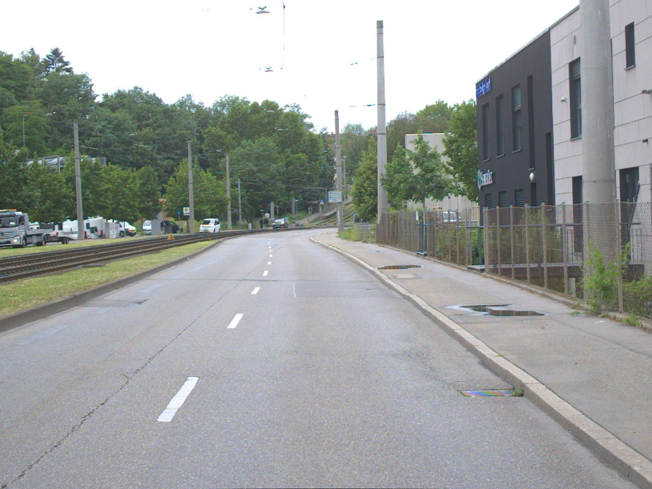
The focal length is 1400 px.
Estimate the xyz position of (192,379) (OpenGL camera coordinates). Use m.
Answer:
(-1.31, -1.31, -13.62)

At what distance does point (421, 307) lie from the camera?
80.1 ft

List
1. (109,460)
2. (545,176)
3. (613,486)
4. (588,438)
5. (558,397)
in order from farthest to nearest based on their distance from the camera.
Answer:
(545,176) → (558,397) → (588,438) → (109,460) → (613,486)

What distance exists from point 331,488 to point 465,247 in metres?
35.3

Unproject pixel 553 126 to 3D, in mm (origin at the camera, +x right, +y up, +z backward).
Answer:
(7660, 3926, -46962)

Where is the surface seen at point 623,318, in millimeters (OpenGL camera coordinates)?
(4112, -1011, -19306)

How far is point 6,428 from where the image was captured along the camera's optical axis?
33.9 feet

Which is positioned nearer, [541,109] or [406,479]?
[406,479]

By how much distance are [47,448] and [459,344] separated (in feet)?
29.6

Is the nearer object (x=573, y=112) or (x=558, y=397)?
(x=558, y=397)

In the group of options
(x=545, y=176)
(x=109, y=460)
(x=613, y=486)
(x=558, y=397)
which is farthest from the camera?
(x=545, y=176)

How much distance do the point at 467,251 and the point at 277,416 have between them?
1274 inches

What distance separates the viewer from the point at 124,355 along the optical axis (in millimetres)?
15658

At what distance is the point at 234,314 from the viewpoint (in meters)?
22.4

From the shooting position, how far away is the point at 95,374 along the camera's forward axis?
13.8 meters

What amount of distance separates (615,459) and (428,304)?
1587 centimetres

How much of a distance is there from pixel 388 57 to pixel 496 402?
67.0 meters

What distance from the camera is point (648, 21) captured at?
1327 inches

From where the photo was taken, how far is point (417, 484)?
814 centimetres

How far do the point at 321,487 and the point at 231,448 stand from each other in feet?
4.84

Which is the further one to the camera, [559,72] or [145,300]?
[559,72]

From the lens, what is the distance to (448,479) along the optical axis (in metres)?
8.43

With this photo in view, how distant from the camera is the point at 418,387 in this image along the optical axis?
1319cm
